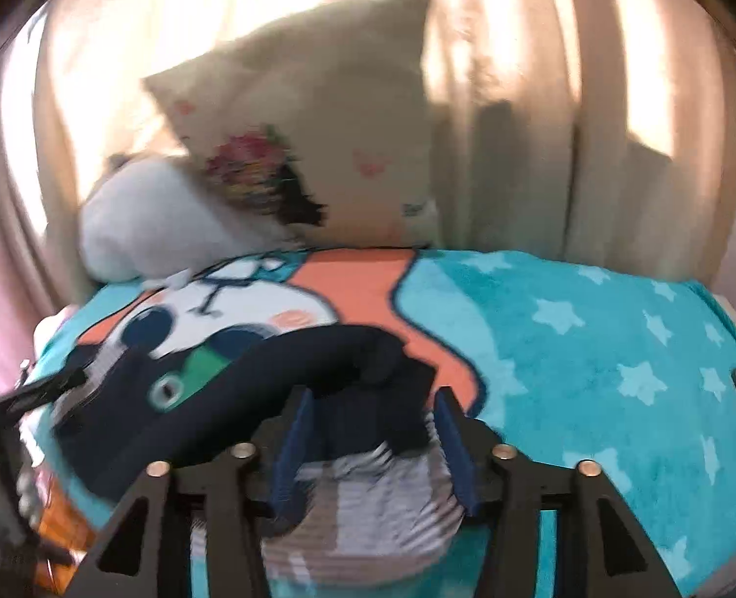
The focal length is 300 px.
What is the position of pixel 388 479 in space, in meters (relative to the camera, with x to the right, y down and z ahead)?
(0.010, 0.087, 0.126)

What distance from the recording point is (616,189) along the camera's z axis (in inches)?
10.58

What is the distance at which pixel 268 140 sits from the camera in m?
0.25

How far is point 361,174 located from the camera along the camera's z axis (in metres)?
0.28

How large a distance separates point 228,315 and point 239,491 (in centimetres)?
26.7

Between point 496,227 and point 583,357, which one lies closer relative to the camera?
point 583,357

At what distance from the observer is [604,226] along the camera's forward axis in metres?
0.30

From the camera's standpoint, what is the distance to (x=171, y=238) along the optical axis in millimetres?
334

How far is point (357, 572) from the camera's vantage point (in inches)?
3.55

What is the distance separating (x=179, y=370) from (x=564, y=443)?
30.1 centimetres

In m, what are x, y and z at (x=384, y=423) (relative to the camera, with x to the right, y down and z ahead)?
(0.008, 0.061, 0.140)

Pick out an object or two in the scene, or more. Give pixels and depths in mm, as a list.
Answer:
- pants (259, 383): 142 mm

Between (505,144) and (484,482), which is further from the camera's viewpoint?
(505,144)

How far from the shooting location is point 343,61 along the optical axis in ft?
0.63

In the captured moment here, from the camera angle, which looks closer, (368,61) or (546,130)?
(368,61)

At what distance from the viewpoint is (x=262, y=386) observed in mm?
141

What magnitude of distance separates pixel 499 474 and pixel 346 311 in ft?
0.73

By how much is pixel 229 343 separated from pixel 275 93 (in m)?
0.24
